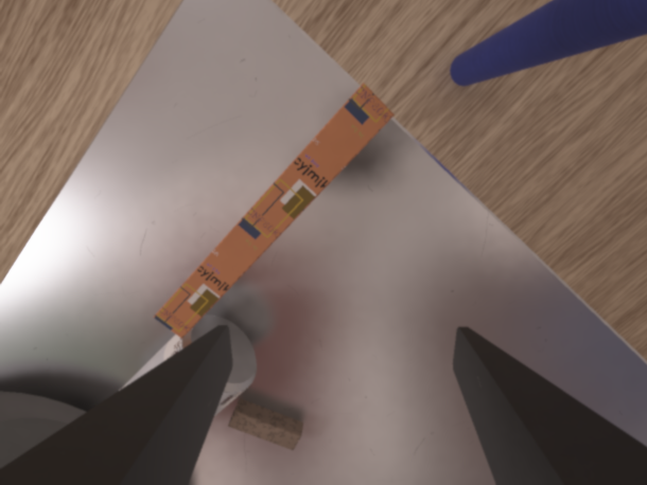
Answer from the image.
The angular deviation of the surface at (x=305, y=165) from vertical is 90 deg.
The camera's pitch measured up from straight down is 20 deg.
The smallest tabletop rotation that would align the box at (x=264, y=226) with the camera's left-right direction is 47 deg.
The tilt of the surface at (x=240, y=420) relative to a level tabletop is 1 deg.
